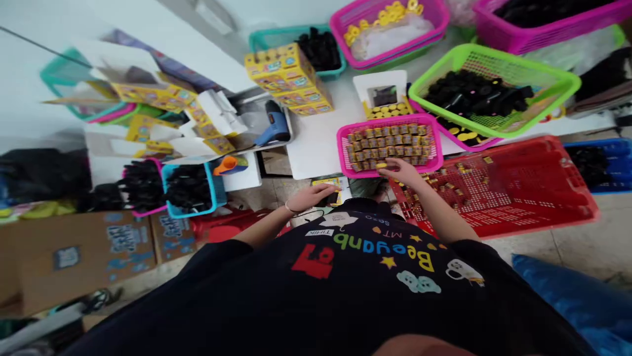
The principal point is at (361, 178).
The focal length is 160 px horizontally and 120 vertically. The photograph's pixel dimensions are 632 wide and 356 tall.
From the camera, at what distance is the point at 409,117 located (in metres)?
0.541

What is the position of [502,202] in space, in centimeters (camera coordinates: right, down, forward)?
(76.0, 16.9, 84.3)

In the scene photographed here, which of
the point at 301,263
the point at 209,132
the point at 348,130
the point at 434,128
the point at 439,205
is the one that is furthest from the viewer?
the point at 209,132

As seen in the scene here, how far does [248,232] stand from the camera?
1.044 feet

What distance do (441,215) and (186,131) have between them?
1.212 meters

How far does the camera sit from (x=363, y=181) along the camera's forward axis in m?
1.129

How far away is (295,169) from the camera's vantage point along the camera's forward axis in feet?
2.276

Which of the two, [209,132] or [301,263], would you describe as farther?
[209,132]

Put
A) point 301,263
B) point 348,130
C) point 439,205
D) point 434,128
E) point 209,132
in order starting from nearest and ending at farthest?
point 301,263 → point 439,205 → point 434,128 → point 348,130 → point 209,132

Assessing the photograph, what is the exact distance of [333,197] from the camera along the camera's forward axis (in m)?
0.393

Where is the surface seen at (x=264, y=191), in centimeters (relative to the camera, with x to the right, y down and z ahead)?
(-105.2, 18.4, 170.0)

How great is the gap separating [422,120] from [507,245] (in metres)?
1.638

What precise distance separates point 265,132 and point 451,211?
0.814 m

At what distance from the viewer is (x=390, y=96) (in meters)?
0.629

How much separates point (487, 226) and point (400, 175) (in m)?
0.539

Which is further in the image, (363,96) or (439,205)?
(363,96)

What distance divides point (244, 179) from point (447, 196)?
1067 millimetres

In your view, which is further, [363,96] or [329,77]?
[329,77]

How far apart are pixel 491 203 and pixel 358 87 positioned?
975 millimetres

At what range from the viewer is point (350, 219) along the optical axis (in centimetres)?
28.2

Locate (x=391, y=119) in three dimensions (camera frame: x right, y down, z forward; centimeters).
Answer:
(10.7, -27.8, 56.4)

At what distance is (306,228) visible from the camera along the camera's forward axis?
0.260 m

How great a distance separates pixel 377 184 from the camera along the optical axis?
1.246 m
